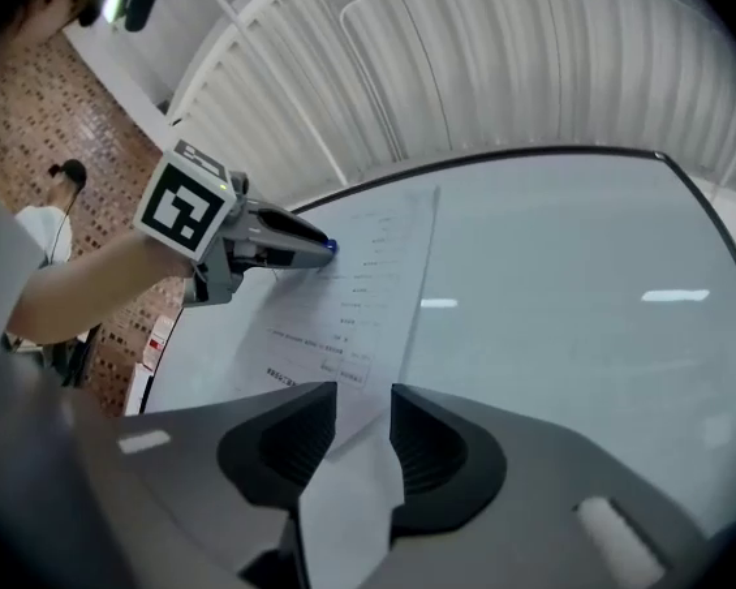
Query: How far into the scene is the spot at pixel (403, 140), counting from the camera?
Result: 101.6 cm
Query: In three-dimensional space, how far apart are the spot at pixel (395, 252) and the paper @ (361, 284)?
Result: 4.3 cm
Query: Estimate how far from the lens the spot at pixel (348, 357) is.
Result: 14.6 cm
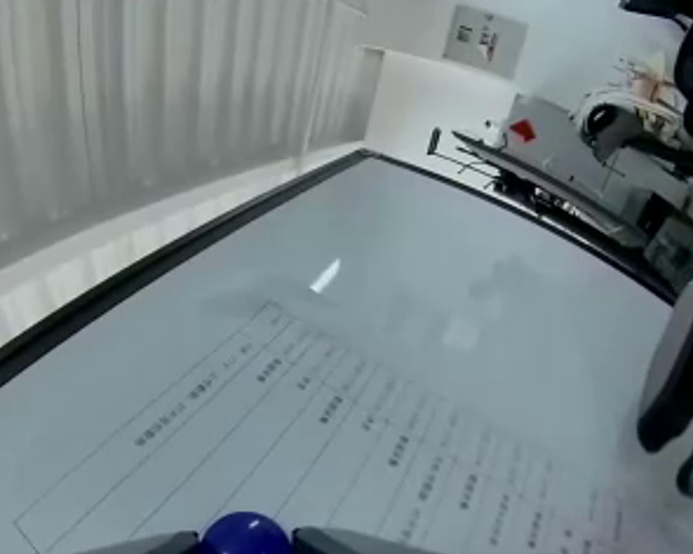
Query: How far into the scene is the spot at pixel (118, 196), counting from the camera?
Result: 118.9 cm
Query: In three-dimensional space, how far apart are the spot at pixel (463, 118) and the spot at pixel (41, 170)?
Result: 308.7 cm
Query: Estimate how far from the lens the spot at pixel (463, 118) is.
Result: 306.4 cm
